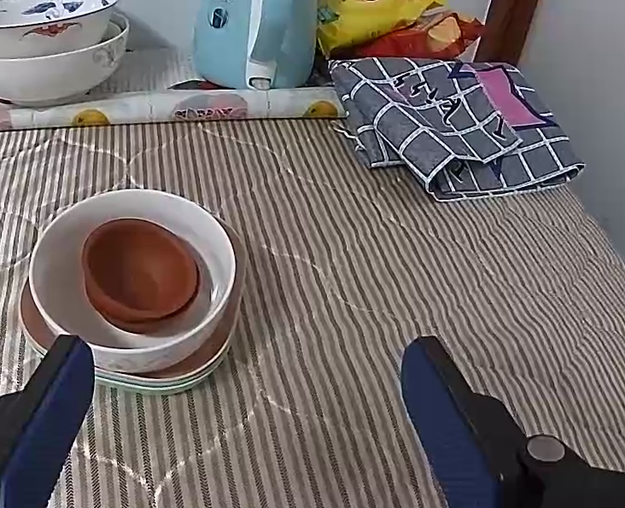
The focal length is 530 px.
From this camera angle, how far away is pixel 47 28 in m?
0.42

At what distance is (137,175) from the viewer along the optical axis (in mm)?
456

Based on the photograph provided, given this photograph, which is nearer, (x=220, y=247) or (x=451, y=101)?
(x=220, y=247)

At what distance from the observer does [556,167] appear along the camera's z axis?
0.55m

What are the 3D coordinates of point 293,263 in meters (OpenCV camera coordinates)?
(-0.015, 0.008, 0.422)

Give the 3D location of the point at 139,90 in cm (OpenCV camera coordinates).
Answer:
(-19.7, -18.8, 56.1)

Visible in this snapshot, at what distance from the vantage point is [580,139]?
699 mm

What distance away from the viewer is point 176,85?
1.909 ft

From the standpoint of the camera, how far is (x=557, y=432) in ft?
1.16

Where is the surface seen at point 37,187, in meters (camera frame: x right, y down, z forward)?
(-0.244, -0.057, 0.421)

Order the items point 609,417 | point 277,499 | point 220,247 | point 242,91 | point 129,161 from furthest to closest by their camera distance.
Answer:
point 242,91, point 129,161, point 609,417, point 220,247, point 277,499

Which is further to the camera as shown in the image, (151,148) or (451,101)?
(451,101)

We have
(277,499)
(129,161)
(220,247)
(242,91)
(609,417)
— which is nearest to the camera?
(277,499)

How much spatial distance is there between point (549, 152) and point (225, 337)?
445 mm

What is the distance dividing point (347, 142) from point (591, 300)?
0.30 meters

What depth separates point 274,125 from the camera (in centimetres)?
55.4

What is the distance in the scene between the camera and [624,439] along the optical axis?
356 mm

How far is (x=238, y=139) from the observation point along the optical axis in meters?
0.52

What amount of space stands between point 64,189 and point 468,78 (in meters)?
0.46

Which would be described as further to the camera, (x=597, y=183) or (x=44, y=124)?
(x=597, y=183)

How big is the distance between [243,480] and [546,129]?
1.686ft

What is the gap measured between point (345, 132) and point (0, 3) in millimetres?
439

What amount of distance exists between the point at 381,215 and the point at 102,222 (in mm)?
259
